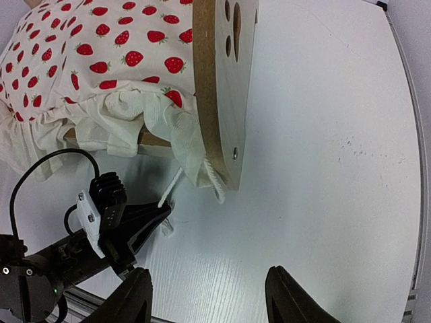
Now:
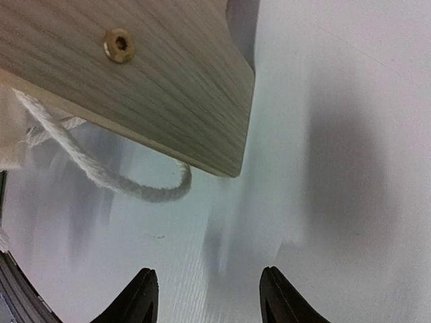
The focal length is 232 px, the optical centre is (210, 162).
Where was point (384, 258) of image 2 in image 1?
[291, 226]
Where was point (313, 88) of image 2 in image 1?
[265, 152]
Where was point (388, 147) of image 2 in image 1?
[294, 182]
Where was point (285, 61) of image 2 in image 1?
[253, 136]
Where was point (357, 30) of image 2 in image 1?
[291, 123]
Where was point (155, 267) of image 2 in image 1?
[184, 236]
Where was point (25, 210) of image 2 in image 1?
[33, 207]
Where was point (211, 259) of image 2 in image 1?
[216, 228]
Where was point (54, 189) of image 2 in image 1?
[79, 191]
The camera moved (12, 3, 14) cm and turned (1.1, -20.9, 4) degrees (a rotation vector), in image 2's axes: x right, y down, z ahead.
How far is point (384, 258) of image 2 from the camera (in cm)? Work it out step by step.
In image 1: (291, 226)
Lens distortion: too large to triangulate
Depth ≈ 8.9 cm
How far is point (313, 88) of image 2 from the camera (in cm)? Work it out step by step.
In image 1: (265, 152)
Lens distortion: too large to triangulate
Depth ≈ 13.1 cm
